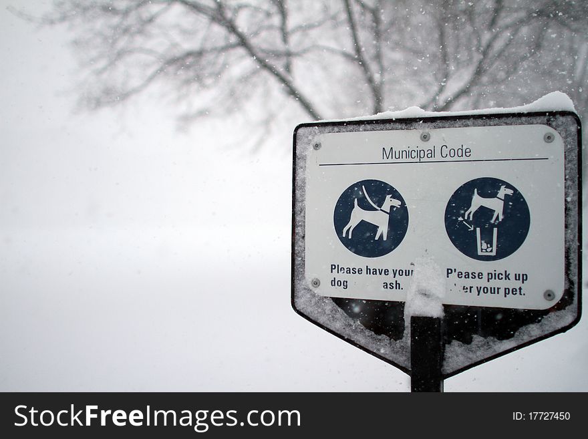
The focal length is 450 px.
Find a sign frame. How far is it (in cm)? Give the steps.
Position in the image: (457, 122)
Edge pixels: (292, 212), (581, 210)
Span in the image = sqrt((581 - 292)**2 + (212 - 210)**2) = 289 px
Physical span ~ 36.5 cm
Distance = focal length * physical span / span in the image = 450 * 36.5 / 289 = 56.8 cm
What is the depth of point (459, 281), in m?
0.58
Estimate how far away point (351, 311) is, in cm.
62.2
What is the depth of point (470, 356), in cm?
58.0
